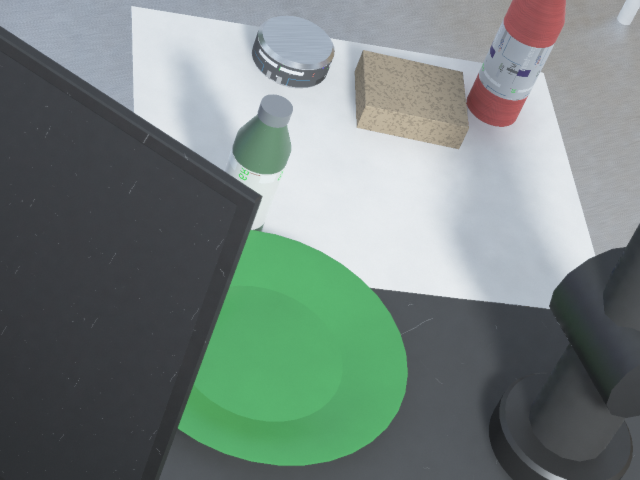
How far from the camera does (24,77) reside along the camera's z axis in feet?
2.903

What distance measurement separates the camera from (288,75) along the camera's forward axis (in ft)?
5.523

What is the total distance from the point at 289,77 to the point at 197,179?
2.754 ft

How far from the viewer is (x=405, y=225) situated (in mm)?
1605

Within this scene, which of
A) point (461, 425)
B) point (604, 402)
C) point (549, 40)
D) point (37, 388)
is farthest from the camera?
point (549, 40)

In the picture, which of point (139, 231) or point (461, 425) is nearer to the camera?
point (139, 231)

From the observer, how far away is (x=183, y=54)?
1.688m

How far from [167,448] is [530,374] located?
54.8cm

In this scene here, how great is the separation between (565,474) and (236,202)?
641 mm

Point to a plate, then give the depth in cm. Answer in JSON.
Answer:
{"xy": [296, 360], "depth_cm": 143.7}

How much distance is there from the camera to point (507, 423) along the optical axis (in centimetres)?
141.6

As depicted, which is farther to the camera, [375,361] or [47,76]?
[375,361]

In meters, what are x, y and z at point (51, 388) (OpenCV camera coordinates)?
(-0.172, 0.095, 1.028)

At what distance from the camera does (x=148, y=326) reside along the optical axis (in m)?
0.945

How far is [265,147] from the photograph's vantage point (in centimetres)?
144.5

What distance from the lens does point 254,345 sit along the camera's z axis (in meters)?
1.436

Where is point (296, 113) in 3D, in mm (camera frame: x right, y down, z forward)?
(-25, -132, 1675)

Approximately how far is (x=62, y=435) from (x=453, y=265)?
0.623 meters

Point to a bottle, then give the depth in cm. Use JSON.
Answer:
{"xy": [263, 152], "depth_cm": 144.7}
